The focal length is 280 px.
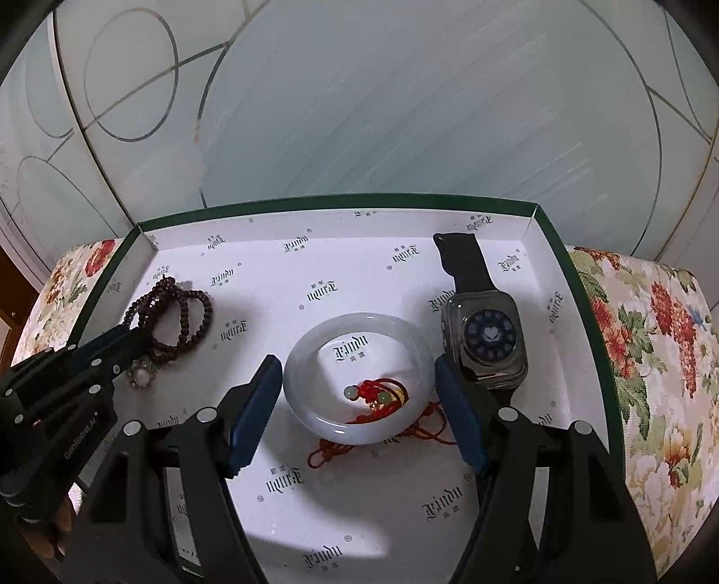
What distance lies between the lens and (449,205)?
6.36 inches

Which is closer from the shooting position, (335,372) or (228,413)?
(228,413)

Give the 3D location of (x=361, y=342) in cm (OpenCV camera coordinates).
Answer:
(0.2, 2.7, 14.2)

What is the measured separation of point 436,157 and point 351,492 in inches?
8.53

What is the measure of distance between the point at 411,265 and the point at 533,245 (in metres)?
0.087

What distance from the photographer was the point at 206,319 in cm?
15.4

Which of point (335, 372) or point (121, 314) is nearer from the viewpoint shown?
point (335, 372)

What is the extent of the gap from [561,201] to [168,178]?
37.9 centimetres

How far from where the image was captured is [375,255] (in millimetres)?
177

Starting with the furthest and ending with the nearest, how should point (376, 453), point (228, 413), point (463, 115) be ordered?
point (463, 115), point (376, 453), point (228, 413)

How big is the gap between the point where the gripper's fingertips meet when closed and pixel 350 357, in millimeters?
10

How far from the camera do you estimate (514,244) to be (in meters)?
0.172

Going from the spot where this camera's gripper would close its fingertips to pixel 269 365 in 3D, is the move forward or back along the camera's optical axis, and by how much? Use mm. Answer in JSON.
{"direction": "back", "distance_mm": 23}

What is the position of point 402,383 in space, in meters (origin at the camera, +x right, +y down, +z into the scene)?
(0.021, 0.045, 0.126)

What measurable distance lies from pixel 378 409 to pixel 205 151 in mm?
243

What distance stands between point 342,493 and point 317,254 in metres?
0.142

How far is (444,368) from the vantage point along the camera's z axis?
4.13 inches

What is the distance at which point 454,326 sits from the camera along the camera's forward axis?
0.396 ft

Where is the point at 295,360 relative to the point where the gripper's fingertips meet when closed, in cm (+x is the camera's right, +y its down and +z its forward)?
(-3.2, -0.2, 0.0)

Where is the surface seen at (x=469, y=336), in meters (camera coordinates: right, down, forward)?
(0.049, 0.020, 0.115)

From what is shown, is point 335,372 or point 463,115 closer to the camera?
point 335,372

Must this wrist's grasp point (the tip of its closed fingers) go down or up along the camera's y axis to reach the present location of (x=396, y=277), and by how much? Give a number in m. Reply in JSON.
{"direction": "up", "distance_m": 0.044}

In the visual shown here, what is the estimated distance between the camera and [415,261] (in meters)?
0.171

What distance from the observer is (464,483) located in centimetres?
9.4

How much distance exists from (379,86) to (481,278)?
0.141 meters

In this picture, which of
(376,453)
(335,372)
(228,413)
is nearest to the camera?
(228,413)

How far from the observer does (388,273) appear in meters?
0.167
